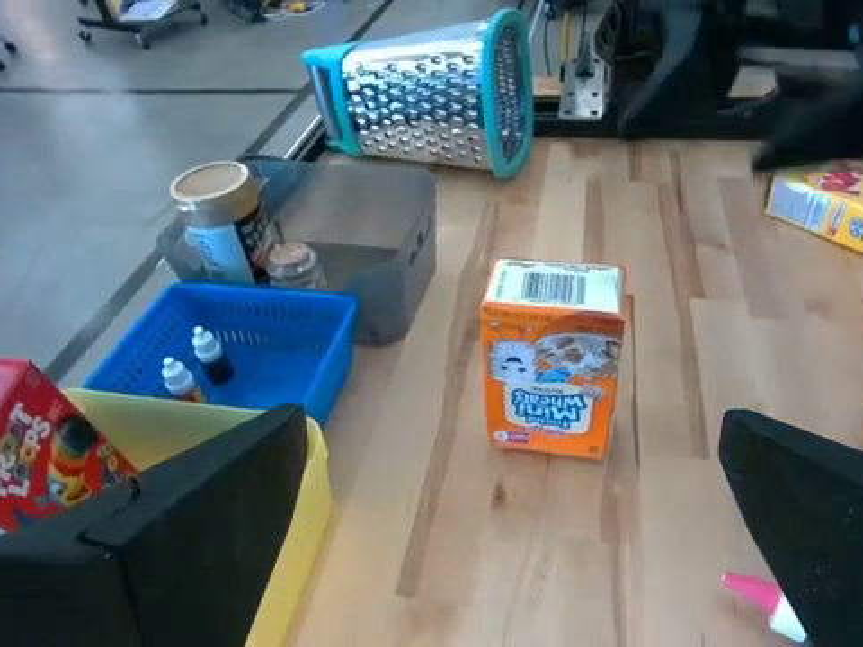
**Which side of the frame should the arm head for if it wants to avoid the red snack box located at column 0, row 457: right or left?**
right

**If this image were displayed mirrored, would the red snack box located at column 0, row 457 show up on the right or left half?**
right

